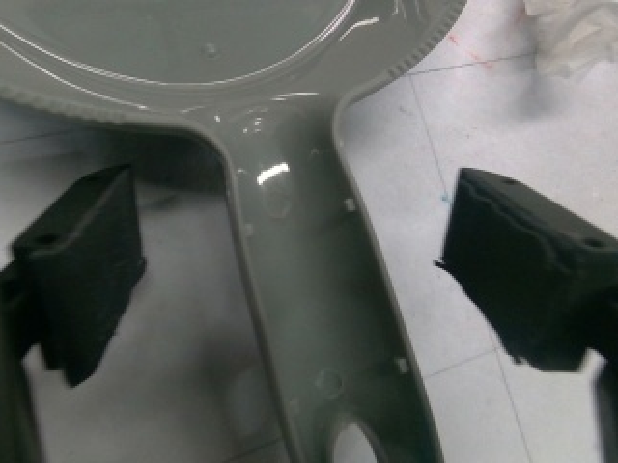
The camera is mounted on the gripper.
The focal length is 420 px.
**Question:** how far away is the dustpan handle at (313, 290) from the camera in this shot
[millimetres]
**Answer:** approximately 88 millimetres

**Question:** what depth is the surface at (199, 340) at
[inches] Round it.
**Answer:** approximately 4 inches

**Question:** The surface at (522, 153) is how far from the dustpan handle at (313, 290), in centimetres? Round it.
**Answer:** approximately 10 centimetres

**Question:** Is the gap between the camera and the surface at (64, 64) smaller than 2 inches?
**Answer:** no

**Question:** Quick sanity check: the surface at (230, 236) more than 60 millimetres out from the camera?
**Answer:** yes

